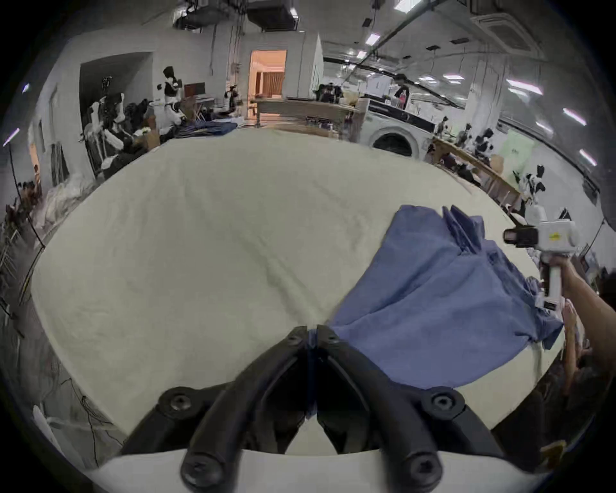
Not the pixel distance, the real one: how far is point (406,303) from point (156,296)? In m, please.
My estimate is 0.288 metres.
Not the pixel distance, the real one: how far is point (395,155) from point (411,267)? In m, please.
My estimate is 0.819 metres.
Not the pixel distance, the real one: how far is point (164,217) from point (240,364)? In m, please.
My estimate is 0.272 metres.
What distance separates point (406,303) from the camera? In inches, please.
About 6.9 inches.
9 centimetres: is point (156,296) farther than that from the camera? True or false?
true
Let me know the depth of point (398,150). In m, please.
Close to 1.228 metres.
